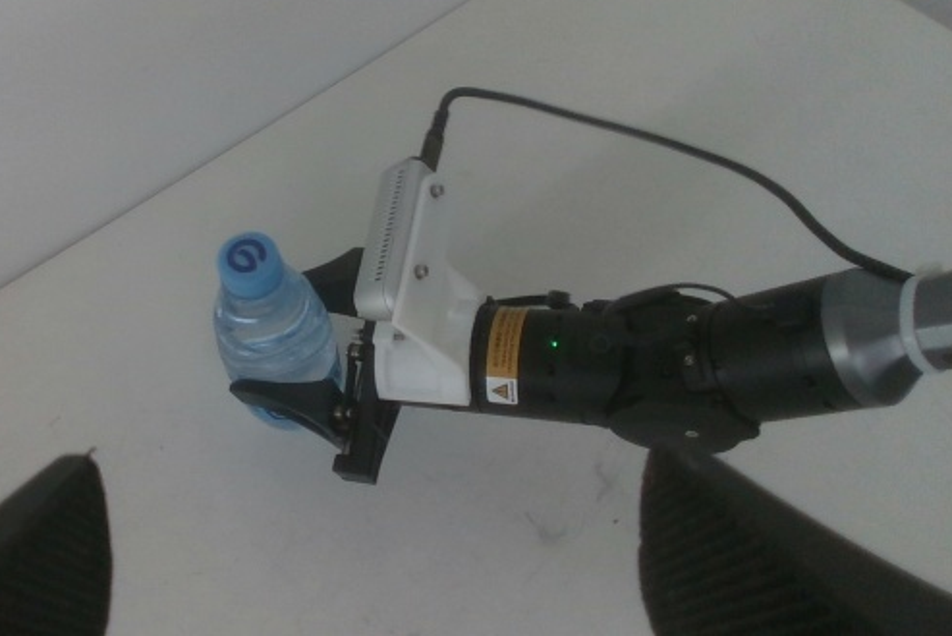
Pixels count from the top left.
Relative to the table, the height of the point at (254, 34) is 95 millimeters.
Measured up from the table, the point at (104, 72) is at 131 millimeters.
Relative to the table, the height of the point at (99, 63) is 139 millimeters.
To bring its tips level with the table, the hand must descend 410 millimeters.
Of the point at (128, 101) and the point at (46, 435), the point at (46, 435) is lower.
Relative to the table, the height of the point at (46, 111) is 126 millimeters.
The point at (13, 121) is 132 millimeters above the table.
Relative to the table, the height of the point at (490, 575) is 0 millimeters.
